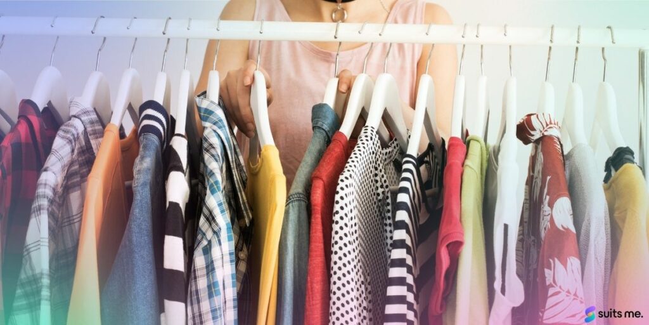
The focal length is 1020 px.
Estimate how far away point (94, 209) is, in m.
1.258
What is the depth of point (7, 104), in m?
1.455
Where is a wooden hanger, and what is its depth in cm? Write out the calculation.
Pixel: (260, 109)
Opposite edges: (255, 160), (262, 19)
Size in the image = sqrt((262 - 255)^2 + (160 - 19)^2) = 141 px
Physical size ≈ 19.3 cm
Depth = focal length * physical size / size in the image = 1020 * 19.3 / 141 = 139.6 cm
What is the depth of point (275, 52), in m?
1.879
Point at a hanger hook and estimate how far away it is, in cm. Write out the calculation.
Pixel: (551, 53)
Opposite edges: (546, 82), (553, 24)
Size in the image = sqrt((553 - 546)^2 + (82 - 24)^2) = 58 px
Physical size ≈ 8.1 cm
Depth = focal length * physical size / size in the image = 1020 * 8.1 / 58 = 142.4 cm
